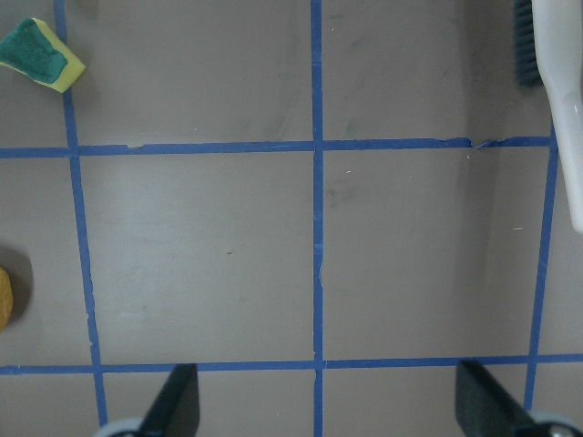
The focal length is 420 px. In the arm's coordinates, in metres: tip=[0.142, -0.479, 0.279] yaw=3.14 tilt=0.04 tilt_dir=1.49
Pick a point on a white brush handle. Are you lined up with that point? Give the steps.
White brush handle: pixel (557, 18)
Where the gripper would land: (306, 238)
Offset right in the image ≈ 0.212 m
Offset up in the image ≈ 0.195 m
Image right, in the arm's axes = (cos(yaw), sin(yaw)) = (cos(3.14), sin(3.14)) = (-1.000, 0.002)
Image up, in the arm's axes = (-sin(yaw), cos(yaw)) = (-0.002, -1.000)
Move = offset right * image right + offset up * image up = 0.212 * (-1.000, 0.002) + 0.195 * (-0.002, -1.000) = (-0.212, -0.195) m
Target = tip + move = (0.142, -0.479) + (-0.212, -0.195) = (-0.070, -0.674) m
Length of the move = sqrt((-0.212)^2 + (-0.195)^2) = 0.288 m
Lined up (within 0.02 m)? 0.288 >= 0.02, so no
